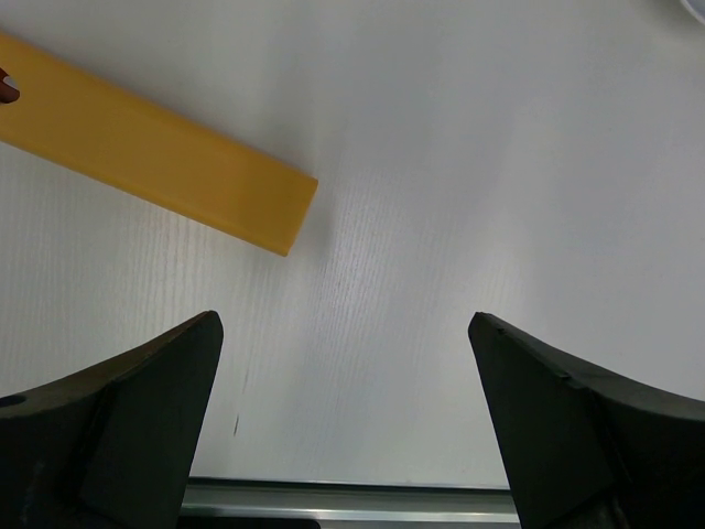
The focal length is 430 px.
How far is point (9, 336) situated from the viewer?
0.839 ft

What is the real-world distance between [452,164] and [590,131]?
0.11 metres

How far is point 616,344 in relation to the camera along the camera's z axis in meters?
0.35

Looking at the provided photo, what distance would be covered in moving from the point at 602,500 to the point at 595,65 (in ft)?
1.02

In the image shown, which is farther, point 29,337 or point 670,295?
point 670,295

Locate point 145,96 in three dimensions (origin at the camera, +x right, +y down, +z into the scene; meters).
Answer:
(-0.120, -0.099, 0.244)

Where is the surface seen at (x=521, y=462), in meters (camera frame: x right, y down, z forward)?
(0.042, 0.049, 0.107)

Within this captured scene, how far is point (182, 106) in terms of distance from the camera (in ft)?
0.82

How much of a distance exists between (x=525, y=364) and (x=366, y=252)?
193 mm

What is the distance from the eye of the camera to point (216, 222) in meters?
0.25

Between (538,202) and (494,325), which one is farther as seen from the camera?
(538,202)

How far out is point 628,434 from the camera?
6.5 cm

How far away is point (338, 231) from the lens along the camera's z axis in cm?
28.3

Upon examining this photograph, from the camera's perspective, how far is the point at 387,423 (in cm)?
32.1

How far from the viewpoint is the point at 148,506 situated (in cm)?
9.6

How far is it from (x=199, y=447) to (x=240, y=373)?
6.2cm

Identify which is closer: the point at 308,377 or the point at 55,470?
the point at 55,470
